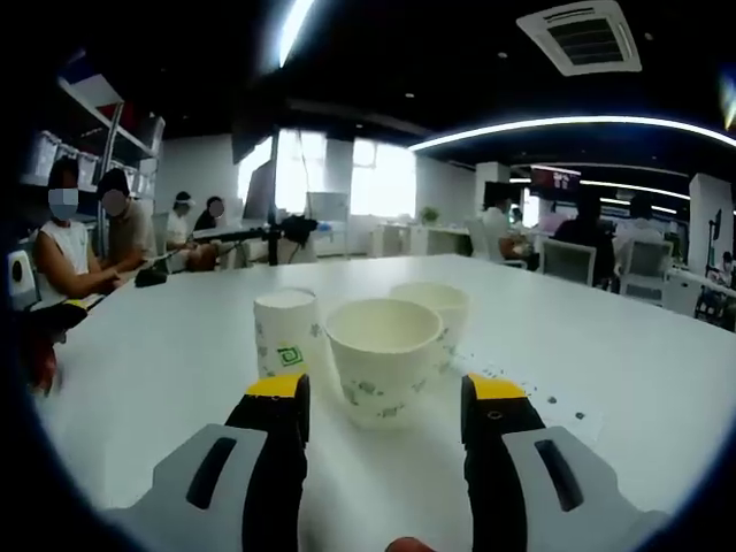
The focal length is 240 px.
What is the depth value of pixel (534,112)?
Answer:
103.2 inches
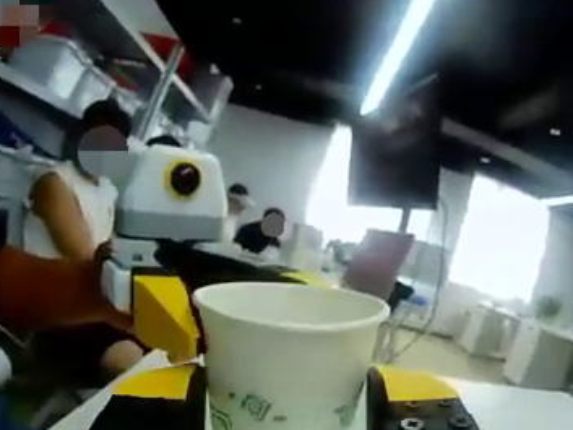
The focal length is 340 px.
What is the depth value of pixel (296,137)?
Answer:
203.7 inches
